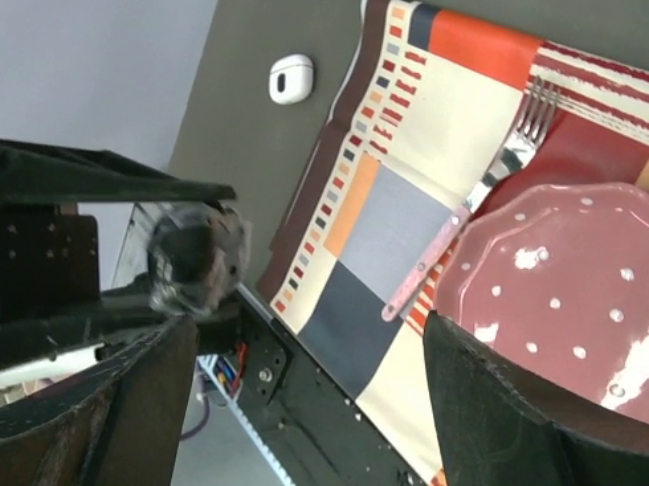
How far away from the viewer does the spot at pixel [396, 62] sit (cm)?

43.9 cm

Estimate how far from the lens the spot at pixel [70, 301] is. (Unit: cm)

22.9 cm

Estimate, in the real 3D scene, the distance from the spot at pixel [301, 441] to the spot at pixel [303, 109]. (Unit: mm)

328 mm

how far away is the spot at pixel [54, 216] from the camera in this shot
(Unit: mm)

221 mm

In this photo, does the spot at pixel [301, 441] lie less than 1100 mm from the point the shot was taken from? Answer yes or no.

yes

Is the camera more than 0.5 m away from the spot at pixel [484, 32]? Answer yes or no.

no

